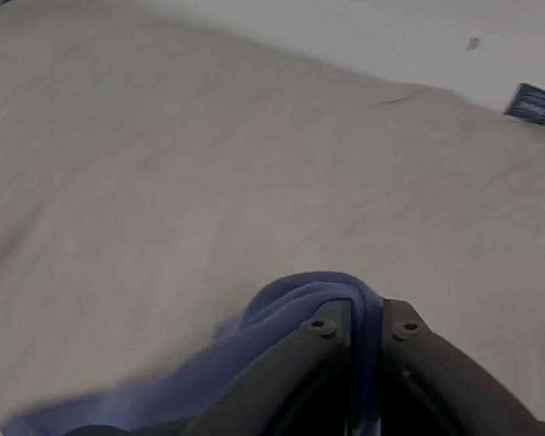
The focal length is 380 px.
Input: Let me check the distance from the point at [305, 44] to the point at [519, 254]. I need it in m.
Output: About 0.827 m
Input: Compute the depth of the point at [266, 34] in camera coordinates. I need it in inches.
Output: About 40.7 in
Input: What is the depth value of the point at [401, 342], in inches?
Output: About 3.4 in
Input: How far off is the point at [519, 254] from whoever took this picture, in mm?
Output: About 544 mm
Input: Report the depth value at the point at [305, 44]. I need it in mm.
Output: About 1031 mm
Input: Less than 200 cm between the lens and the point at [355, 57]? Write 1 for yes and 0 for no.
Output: 1
